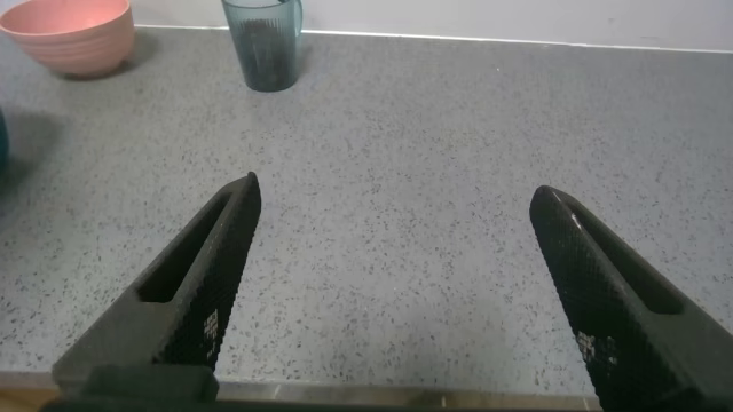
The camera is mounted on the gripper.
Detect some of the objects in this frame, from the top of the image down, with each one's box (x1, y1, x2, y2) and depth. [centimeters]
- pink bowl: [0, 0, 134, 76], 44.0 cm
- blue plastic cup: [222, 0, 302, 92], 43.1 cm

